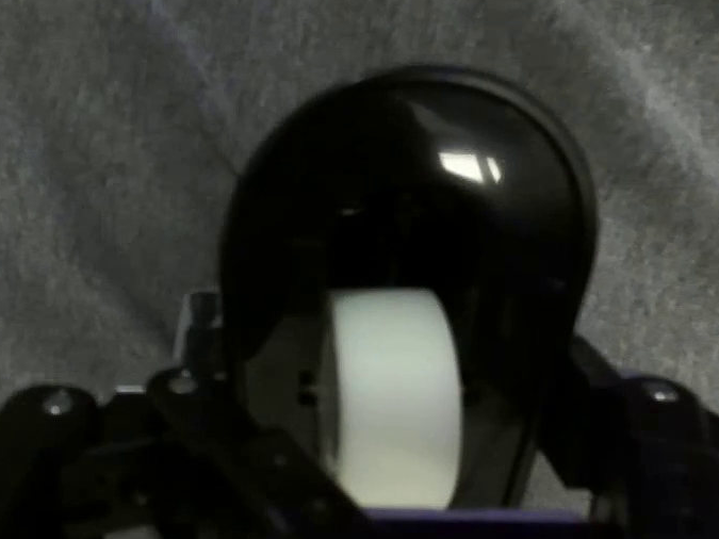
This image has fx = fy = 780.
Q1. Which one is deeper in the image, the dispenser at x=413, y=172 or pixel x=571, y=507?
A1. pixel x=571, y=507

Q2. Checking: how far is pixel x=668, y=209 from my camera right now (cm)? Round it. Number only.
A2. 22

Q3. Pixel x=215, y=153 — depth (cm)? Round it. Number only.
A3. 19

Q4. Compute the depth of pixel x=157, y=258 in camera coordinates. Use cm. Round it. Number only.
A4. 19

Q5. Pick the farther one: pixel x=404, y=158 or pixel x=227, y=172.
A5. pixel x=227, y=172

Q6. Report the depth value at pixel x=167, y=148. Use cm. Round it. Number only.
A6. 19

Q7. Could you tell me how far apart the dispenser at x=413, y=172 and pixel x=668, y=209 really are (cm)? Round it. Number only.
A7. 10

